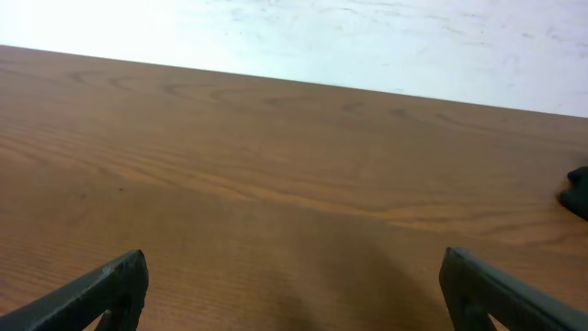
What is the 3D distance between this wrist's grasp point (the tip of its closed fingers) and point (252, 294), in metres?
0.177

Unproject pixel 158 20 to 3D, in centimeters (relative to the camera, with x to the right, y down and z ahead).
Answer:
(-26.5, -28.6, 59.0)

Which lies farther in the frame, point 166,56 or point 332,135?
point 166,56

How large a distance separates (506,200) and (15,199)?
563 mm

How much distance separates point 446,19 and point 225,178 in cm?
45.3

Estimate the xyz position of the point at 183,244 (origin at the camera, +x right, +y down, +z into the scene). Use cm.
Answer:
(-10.4, 7.7, 28.7)

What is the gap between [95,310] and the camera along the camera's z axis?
0.237ft

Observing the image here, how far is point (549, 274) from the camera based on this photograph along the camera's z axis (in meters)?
0.283

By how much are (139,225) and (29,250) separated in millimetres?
93

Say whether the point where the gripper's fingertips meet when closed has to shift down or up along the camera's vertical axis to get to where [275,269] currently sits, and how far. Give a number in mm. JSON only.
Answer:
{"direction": "down", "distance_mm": 62}

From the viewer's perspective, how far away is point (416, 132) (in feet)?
1.567

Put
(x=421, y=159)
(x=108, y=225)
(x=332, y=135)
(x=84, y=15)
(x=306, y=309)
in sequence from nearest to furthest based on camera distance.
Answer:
(x=306, y=309) → (x=108, y=225) → (x=421, y=159) → (x=332, y=135) → (x=84, y=15)

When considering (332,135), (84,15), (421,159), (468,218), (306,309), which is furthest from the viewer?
(84,15)

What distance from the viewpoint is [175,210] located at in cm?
32.0

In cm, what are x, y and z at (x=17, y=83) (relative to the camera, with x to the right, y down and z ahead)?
(-49.5, -14.6, 53.5)

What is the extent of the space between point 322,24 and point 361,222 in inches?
15.17

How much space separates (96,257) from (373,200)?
28.8 cm

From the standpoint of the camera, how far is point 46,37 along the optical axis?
0.659 m

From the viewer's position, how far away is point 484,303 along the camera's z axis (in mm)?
73

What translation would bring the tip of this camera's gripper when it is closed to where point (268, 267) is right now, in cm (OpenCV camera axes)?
(-2.0, 6.0, 17.9)

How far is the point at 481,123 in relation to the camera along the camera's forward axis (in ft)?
1.692

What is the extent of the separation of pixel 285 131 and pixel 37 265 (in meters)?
0.321

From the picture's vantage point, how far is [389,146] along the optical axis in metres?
0.442

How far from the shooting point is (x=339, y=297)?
254mm

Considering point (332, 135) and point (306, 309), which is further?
point (332, 135)

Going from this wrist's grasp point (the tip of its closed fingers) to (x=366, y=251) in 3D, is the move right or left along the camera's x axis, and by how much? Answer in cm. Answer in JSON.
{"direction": "right", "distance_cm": 7.4}

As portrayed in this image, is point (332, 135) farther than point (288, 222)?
Yes
